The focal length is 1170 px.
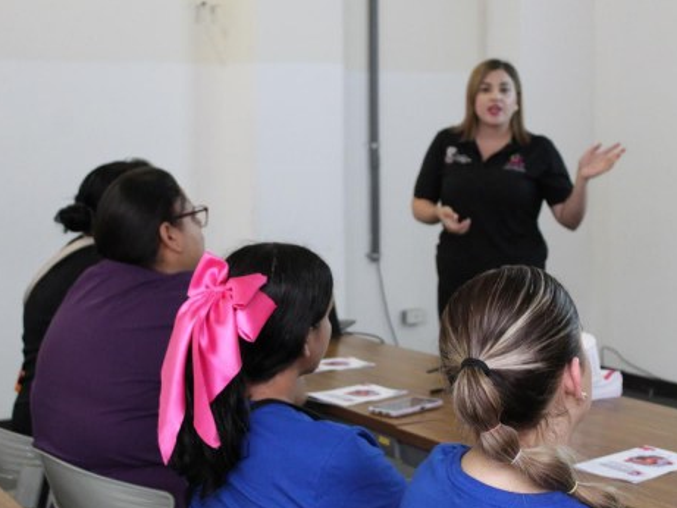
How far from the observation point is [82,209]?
3538 millimetres

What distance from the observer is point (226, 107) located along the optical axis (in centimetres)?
547

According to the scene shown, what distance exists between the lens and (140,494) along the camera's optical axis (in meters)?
2.42

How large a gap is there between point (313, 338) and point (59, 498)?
0.83m

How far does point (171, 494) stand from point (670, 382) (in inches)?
158

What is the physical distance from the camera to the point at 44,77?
5.14 meters

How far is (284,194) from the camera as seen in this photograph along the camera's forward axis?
543 centimetres

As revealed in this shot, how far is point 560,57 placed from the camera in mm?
6154

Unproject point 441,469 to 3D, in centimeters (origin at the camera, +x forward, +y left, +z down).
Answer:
(162, -14, 30)

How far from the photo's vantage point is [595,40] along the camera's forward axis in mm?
6255

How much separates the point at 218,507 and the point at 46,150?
11.2ft

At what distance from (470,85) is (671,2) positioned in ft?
6.15

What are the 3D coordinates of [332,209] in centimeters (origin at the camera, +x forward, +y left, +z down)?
(558, 3, -21)

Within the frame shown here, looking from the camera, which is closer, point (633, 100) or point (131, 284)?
point (131, 284)

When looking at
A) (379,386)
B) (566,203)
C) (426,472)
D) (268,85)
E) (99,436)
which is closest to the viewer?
(426,472)

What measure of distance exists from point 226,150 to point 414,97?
1.12 meters

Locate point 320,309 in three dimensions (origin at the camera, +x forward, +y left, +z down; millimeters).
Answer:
(2133, 32, 100)

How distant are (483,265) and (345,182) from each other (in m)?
1.63

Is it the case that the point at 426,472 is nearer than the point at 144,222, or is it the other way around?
the point at 426,472

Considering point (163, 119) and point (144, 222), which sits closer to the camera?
point (144, 222)

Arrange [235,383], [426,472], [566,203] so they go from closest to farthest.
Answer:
[426,472], [235,383], [566,203]

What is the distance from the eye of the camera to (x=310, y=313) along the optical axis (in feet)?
6.95

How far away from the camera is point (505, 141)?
4.42m
